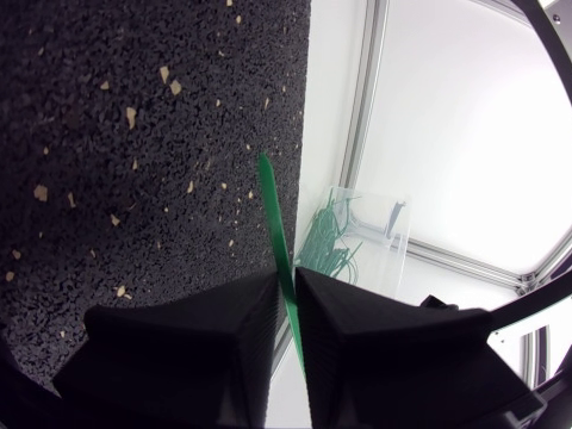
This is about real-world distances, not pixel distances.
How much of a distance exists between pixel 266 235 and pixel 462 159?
0.552m

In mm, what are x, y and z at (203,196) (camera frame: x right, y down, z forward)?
(-42, -9, 134)

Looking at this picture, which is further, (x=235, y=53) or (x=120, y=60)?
(x=235, y=53)

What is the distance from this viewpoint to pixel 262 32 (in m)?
0.125

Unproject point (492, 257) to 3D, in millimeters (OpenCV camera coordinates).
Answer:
(661, 150, 676)

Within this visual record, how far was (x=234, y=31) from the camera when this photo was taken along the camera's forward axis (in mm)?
104

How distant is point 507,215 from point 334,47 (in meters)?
0.658

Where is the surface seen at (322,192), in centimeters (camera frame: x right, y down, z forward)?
(7.0, -4.2, 51.8)

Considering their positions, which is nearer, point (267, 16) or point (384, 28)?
point (267, 16)

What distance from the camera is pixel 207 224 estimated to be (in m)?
0.149

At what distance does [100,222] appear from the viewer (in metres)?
0.078

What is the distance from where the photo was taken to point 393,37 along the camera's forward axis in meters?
0.437

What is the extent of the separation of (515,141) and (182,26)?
2.232 feet

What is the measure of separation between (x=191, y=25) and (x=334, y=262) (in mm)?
397

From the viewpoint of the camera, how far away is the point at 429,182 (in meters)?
0.627

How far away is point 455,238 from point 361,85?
0.533 metres

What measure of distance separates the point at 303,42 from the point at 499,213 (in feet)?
2.337

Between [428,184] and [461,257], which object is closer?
[428,184]

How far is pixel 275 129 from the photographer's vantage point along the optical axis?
0.189 meters

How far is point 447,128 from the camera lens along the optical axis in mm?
515

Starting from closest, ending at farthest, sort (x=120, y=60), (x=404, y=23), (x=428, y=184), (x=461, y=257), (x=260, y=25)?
(x=120, y=60), (x=260, y=25), (x=404, y=23), (x=428, y=184), (x=461, y=257)

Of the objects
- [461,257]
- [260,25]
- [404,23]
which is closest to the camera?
[260,25]

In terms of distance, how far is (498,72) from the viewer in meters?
0.370
